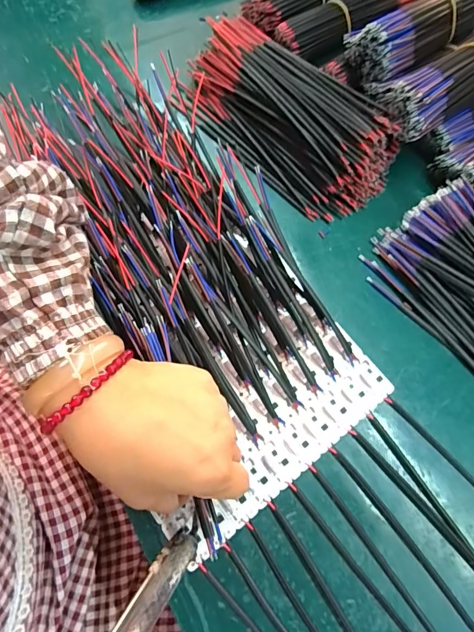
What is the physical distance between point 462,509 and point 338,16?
1.501 ft

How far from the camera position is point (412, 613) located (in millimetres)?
272

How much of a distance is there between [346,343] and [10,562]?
0.991 feet

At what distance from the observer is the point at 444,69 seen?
340 mm

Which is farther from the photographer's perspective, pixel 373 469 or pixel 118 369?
pixel 373 469

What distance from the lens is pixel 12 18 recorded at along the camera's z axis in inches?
15.99

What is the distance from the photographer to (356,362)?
1.054 ft

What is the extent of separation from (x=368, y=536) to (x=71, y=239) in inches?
11.02

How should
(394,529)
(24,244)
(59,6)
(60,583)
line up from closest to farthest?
1. (24,244)
2. (394,529)
3. (60,583)
4. (59,6)

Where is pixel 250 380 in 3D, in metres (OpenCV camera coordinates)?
(0.010, 0.049, 0.308)

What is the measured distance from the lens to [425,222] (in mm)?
342

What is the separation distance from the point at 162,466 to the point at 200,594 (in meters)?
0.117

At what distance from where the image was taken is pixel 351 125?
35.0 cm

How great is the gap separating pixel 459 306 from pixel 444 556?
0.187 metres

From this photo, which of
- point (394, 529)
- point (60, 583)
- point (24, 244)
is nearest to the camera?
point (24, 244)

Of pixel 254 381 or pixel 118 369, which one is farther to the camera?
pixel 254 381

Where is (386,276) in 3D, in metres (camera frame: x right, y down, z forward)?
(0.128, -0.034, 0.348)

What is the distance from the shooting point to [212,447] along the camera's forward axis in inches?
8.63

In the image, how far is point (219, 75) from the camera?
1.220 feet

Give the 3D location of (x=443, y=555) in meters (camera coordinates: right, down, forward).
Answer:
(0.142, 0.166, 0.286)

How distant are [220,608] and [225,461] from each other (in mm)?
119

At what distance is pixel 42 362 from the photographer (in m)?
0.193

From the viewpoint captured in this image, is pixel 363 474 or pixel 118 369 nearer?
pixel 118 369
